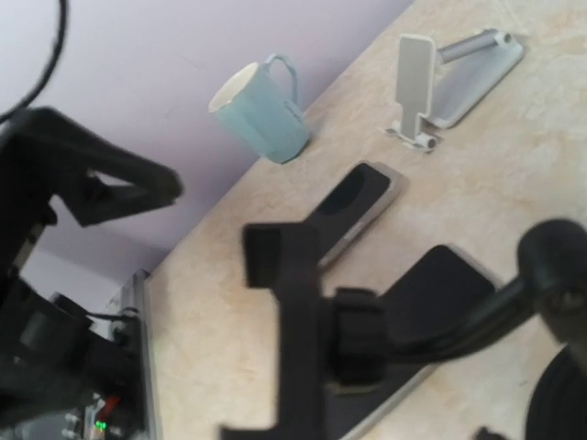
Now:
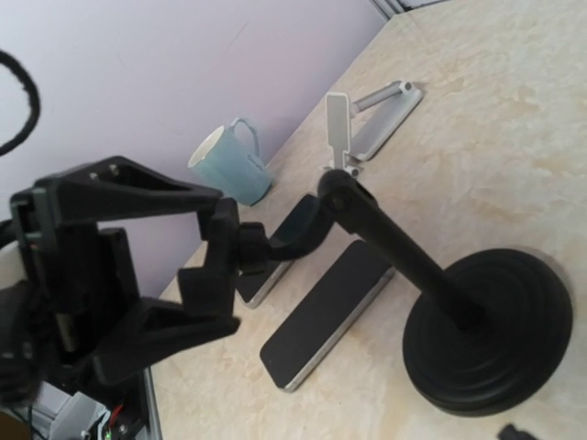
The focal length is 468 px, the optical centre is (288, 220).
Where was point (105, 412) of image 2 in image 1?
[99, 399]
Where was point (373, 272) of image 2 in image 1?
[469, 301]
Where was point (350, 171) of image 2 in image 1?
[426, 142]
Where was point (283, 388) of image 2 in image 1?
out of view
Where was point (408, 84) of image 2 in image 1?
[508, 36]
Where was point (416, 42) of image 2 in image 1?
out of view
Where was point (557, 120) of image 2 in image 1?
out of view
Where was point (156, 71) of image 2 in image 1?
out of view
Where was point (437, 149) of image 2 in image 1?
[555, 131]
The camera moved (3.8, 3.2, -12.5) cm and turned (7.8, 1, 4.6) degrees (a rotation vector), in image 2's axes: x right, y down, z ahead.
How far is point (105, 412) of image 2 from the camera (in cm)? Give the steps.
Same point in image 1: (99, 399)
Lens distortion: too large to triangulate
Depth by eye ≈ 63.9 cm
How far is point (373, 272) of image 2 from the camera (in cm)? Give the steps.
Same point in image 1: (469, 301)
Lens distortion: too large to triangulate
Depth by eye ≈ 38.7 cm
